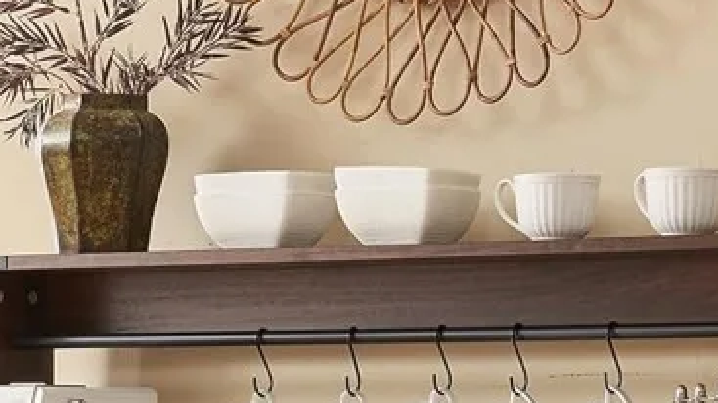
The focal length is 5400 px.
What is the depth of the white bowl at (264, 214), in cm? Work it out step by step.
Opposite edges: (194, 210), (335, 205)
Actual size ≈ 16.0 cm
Size in the image = √((335 - 194)² + (210 - 205)²) = 141 px
Depth = focal length × actual size / size in the image = 5400 × 16.0 / 141 = 612.8 cm
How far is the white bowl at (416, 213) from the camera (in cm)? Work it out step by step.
Opposite edges: (336, 205), (480, 205)
Actual size ≈ 16.1 cm
Size in the image = 480 - 336 = 144 px
Depth = focal length × actual size / size in the image = 5400 × 16.1 / 144 = 603.8 cm
